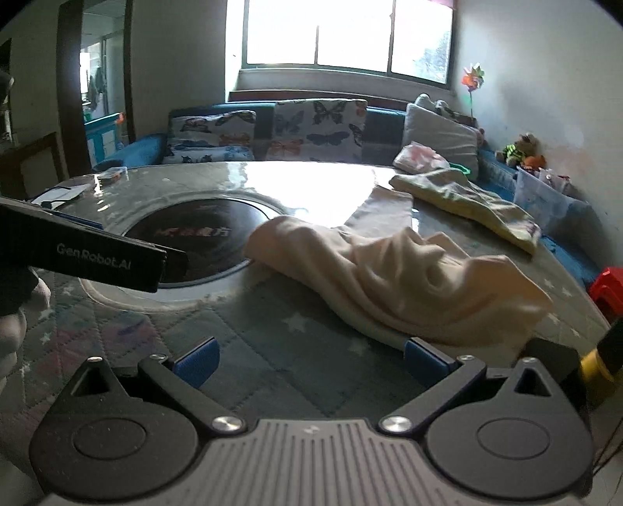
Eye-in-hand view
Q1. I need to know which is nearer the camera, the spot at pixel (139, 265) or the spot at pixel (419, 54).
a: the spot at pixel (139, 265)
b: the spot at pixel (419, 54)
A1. a

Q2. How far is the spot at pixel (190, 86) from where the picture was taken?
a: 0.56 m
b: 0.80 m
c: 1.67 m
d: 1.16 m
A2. c

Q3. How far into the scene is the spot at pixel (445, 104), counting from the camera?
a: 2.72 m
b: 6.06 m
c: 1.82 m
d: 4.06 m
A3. c

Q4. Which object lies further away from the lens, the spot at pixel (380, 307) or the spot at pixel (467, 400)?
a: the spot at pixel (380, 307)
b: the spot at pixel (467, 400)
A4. a

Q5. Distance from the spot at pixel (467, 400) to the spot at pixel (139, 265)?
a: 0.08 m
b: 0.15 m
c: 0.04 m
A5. b

